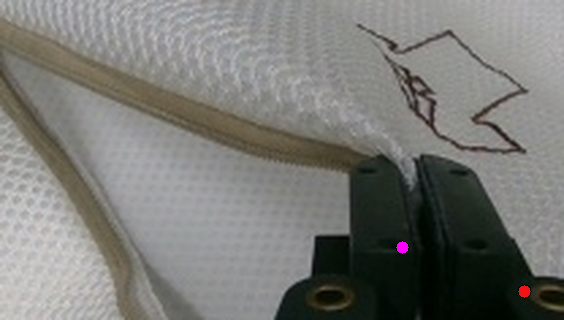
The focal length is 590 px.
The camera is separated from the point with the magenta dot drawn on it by 8 cm.
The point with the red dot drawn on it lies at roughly 7 cm from the camera.
